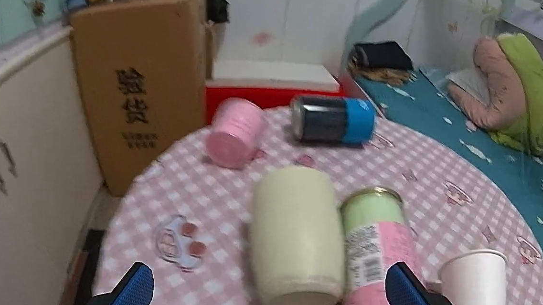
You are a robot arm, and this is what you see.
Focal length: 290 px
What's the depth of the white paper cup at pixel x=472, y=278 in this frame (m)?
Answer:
0.193 m from the camera.
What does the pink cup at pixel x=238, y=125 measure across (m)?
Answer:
0.060 m, roughly.
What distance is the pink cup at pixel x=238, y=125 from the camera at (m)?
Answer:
That's 0.339 m.
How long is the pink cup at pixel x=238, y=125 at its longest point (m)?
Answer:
0.089 m, roughly.
